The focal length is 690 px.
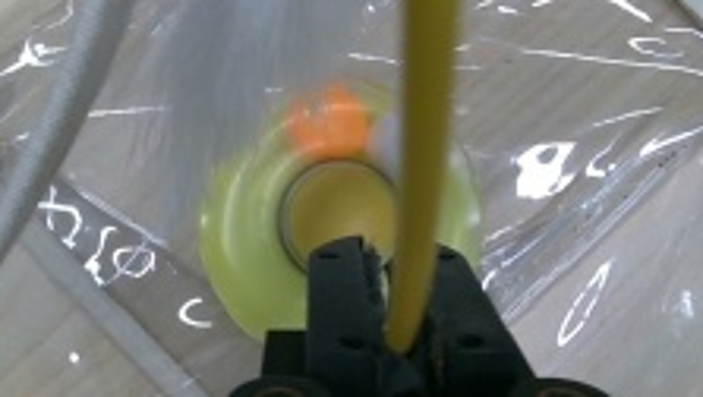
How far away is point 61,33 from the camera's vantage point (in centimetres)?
25.5

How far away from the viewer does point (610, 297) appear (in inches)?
10.29

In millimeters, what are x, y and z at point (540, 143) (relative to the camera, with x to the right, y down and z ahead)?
(71, -20, 264)

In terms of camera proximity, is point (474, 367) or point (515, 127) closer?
point (474, 367)

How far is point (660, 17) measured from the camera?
270mm

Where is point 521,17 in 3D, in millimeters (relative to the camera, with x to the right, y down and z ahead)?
(64, -67, 267)

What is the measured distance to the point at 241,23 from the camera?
25.7 cm

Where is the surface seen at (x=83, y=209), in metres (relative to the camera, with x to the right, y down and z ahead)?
(-0.099, 0.004, 0.249)

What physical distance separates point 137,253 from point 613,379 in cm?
18.5

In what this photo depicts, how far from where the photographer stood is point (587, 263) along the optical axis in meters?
0.262

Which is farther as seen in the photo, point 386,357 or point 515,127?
point 515,127

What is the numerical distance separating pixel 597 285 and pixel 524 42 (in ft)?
0.314

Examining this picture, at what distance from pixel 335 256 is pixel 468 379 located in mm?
53

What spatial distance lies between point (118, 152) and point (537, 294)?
165 millimetres

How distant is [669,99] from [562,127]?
0.043m

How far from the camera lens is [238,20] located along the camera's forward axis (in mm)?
257

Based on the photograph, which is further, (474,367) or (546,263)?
(546,263)

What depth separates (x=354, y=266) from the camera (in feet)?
0.396

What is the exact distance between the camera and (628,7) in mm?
270

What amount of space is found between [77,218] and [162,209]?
31 mm

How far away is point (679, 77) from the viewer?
0.269 m
